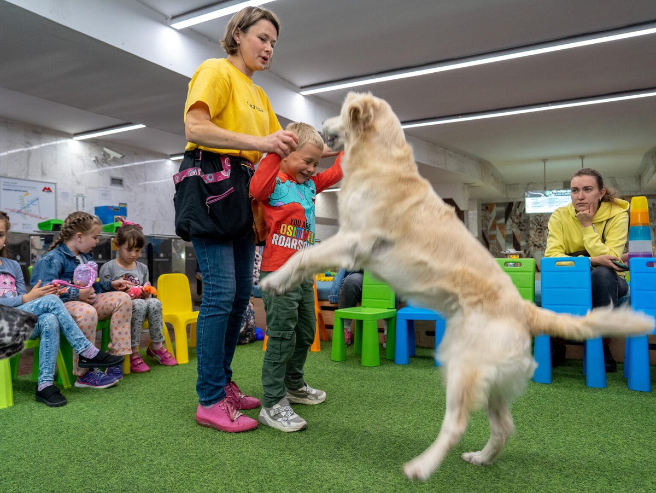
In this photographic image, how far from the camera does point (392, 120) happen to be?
1.75 m

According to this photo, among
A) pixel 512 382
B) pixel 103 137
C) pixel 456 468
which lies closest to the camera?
pixel 512 382

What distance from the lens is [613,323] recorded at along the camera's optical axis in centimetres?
143

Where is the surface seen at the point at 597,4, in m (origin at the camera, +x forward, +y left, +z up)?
(4.94, -2.92, 2.62)

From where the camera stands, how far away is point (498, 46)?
232 inches

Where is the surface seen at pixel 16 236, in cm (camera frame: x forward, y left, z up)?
(581, 398, 13)

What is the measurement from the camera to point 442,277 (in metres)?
1.51

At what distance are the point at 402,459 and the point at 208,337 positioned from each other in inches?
39.4

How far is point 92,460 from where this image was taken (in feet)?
6.18

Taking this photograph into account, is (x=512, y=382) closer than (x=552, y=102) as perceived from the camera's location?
Yes

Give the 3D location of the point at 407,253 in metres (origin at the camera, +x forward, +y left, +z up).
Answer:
(1.54, -0.27, -0.02)

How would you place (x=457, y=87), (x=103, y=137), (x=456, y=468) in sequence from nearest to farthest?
(x=456, y=468), (x=457, y=87), (x=103, y=137)

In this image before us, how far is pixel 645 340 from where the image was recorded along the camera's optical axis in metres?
2.92

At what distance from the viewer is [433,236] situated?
155 centimetres

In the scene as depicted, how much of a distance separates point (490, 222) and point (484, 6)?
42.0 feet

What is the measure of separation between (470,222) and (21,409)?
1514 cm

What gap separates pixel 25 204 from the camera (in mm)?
8328

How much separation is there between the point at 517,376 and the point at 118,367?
2.83 m

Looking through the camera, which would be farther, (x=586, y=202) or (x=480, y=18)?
(x=480, y=18)

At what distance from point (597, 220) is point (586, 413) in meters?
1.75

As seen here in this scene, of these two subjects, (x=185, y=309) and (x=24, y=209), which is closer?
(x=185, y=309)

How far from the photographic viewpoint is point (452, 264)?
1.52 m

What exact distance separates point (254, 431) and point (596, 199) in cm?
311
